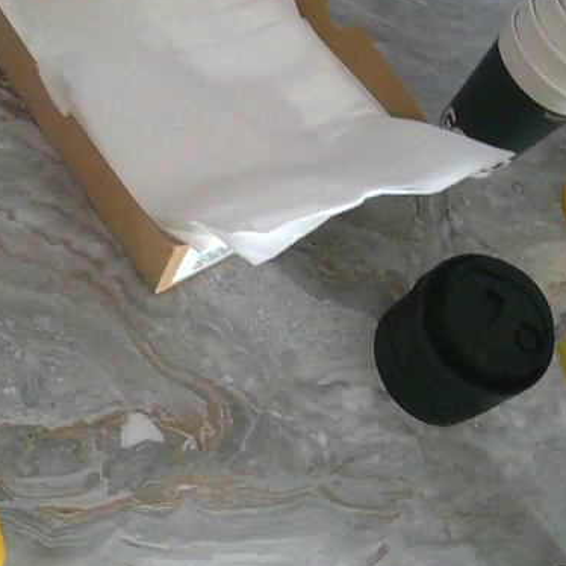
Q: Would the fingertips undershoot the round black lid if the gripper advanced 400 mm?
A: no
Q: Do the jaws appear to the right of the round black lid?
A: no
